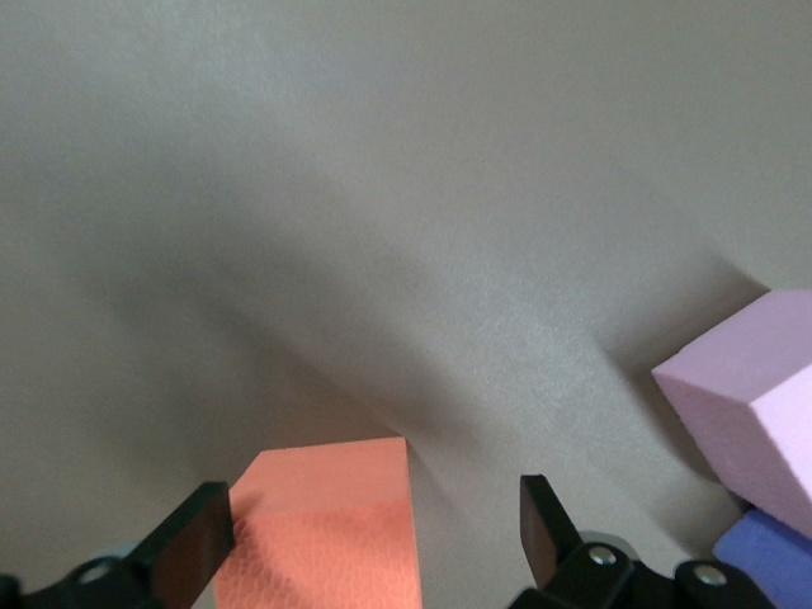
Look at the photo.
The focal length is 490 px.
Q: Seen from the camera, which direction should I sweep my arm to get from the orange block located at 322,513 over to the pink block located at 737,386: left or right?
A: right
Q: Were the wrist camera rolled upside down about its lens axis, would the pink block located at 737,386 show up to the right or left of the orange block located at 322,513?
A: left
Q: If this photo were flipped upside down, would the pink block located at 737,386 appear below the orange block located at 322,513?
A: yes
